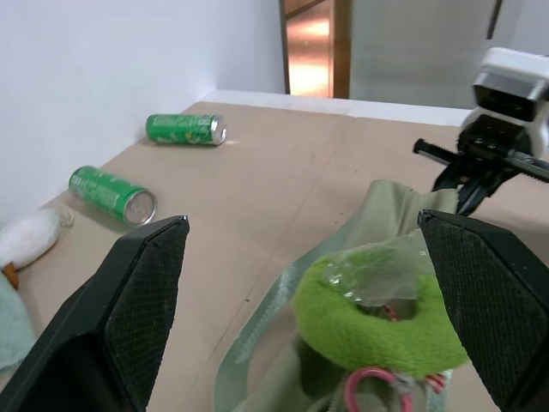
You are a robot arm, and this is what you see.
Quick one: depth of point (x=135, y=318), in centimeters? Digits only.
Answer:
6.7
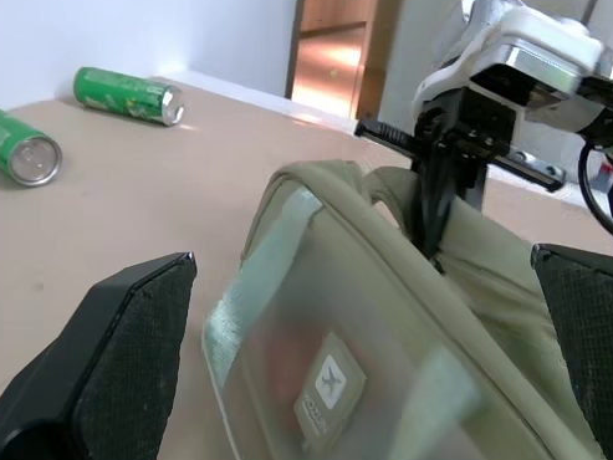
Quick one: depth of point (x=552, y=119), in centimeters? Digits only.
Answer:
29.7
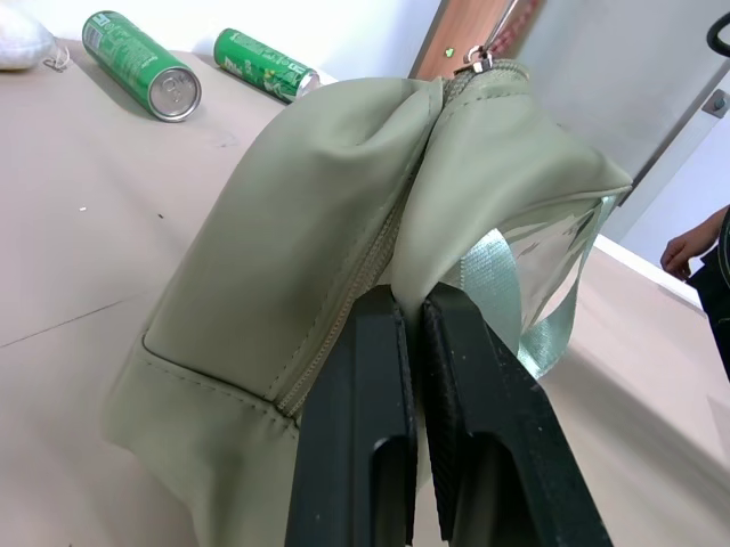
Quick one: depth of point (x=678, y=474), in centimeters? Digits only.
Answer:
30.4
